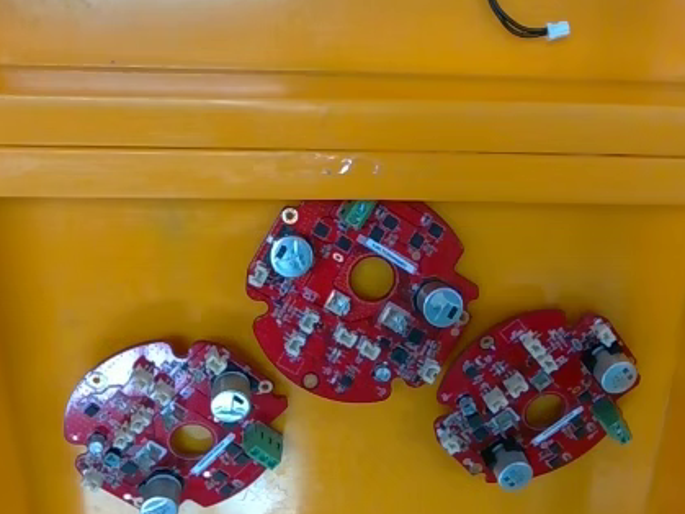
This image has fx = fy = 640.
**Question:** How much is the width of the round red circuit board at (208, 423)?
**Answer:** 3.6 inches

